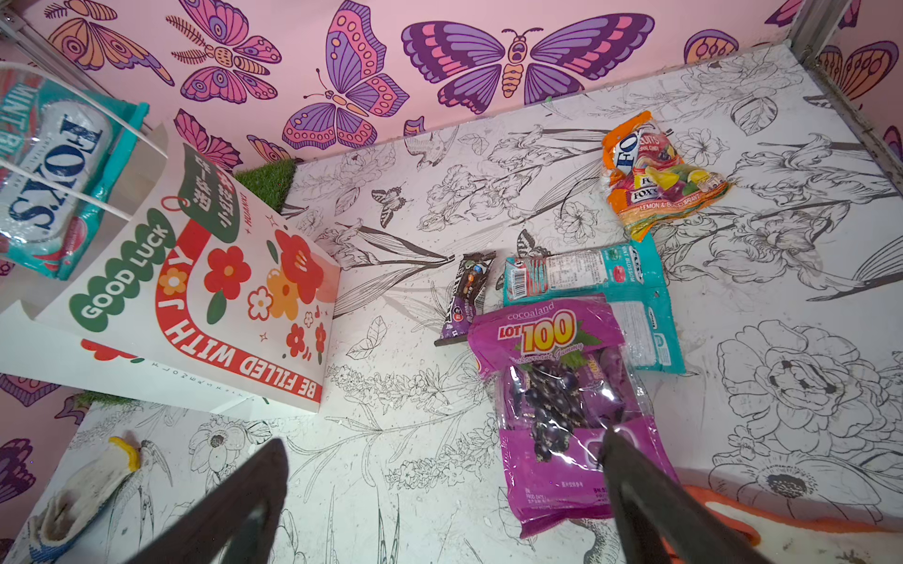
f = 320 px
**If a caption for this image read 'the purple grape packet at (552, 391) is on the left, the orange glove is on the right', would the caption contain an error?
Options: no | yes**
no

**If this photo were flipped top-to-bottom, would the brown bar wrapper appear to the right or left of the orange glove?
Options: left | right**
left

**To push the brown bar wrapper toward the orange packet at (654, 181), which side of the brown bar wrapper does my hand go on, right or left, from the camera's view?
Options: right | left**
left

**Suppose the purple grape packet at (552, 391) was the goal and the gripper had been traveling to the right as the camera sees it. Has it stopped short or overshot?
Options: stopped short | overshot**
stopped short

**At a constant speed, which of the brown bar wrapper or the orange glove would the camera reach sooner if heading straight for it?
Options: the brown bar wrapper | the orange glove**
the orange glove

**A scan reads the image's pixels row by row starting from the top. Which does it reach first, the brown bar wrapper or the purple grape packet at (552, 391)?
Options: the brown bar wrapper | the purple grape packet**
the brown bar wrapper

